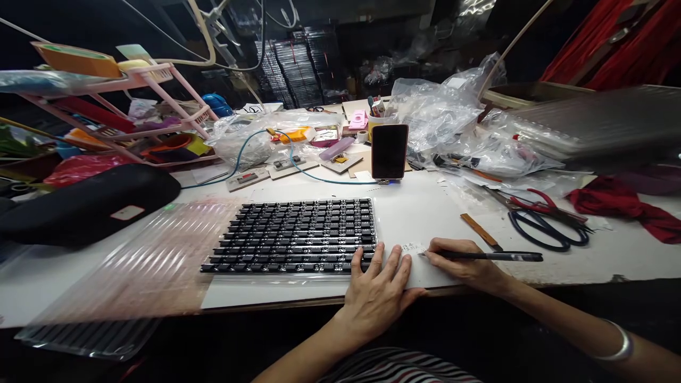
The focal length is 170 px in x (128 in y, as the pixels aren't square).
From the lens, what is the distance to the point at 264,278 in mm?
286

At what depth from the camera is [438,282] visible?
257 mm

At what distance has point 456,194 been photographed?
1.281 ft

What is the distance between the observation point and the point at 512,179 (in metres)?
0.403

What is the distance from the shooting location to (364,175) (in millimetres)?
469

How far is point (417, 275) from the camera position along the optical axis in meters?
0.269

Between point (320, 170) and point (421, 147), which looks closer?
point (421, 147)

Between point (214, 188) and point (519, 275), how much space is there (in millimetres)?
761

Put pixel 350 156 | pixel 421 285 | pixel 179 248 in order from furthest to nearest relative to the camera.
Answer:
pixel 350 156
pixel 179 248
pixel 421 285

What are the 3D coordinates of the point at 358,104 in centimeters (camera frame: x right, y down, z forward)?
(6.4, -67.6, 97.7)

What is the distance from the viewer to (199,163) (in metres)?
0.643

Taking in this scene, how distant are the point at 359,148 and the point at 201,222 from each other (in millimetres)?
530

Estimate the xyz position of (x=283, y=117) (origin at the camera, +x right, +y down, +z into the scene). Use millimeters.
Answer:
(-310, -464, 799)

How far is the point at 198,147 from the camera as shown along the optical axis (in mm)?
567

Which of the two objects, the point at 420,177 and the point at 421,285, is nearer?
the point at 421,285

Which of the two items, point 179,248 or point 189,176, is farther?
point 189,176

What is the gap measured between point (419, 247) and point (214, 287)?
371 mm

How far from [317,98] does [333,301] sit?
2.879m

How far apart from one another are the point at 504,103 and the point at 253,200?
84.1 cm

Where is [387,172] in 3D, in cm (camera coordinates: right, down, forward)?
(10.2, -5.9, 41.8)

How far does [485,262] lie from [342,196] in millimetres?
303

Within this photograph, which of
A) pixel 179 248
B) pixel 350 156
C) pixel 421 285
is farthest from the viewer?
pixel 350 156

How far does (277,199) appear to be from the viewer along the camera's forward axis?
1.436 ft
